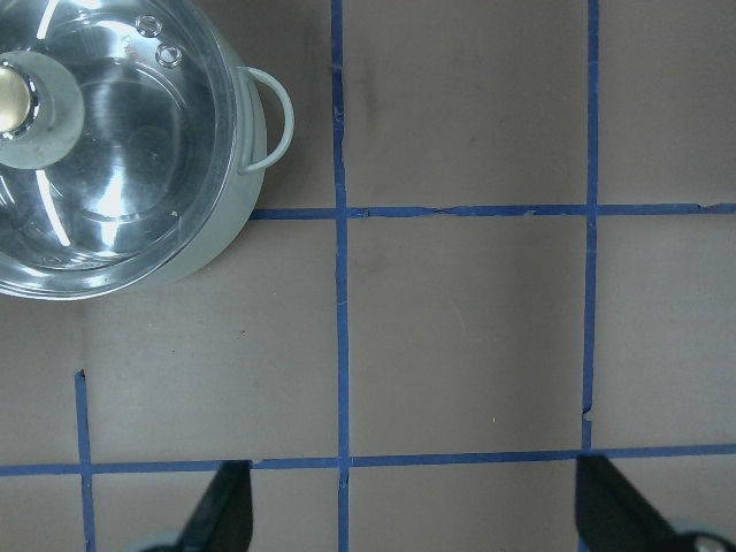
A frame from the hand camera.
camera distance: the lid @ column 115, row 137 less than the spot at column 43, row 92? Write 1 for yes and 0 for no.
0
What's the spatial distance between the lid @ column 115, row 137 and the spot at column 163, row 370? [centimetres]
Around 21.8 centimetres
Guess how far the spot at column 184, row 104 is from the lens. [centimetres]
Around 39.2 centimetres
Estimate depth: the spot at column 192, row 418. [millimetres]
Around 503 millimetres
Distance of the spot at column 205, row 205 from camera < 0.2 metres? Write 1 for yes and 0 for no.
0
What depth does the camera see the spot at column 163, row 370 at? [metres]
Around 0.498 metres
